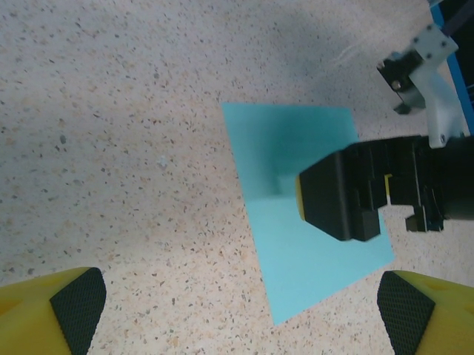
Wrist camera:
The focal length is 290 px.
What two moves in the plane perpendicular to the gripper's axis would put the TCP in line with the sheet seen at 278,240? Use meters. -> right: 0.032m / down: 0.089m
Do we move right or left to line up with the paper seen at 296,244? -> right
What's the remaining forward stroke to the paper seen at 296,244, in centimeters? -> around 13.7cm
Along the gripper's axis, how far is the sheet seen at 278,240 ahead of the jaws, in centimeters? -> around 13.0cm
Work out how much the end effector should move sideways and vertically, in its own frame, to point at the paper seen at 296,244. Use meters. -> right: 0.050m / down: 0.099m
